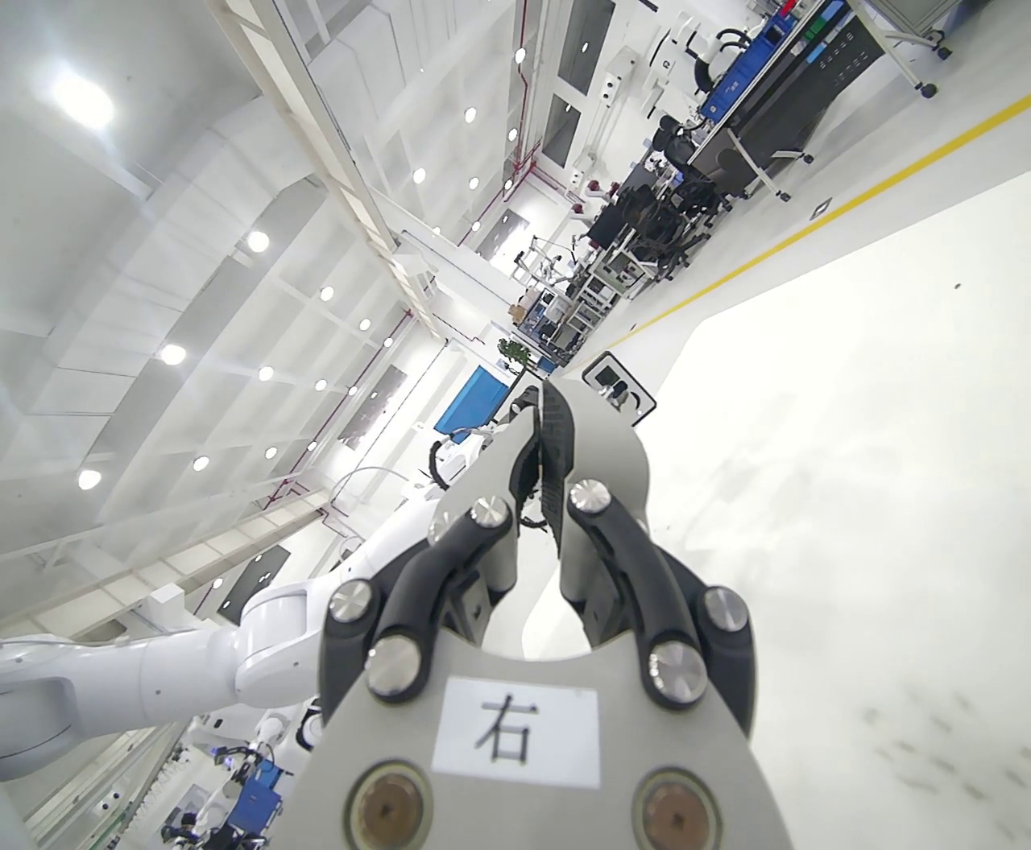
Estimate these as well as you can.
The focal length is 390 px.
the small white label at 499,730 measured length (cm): 2
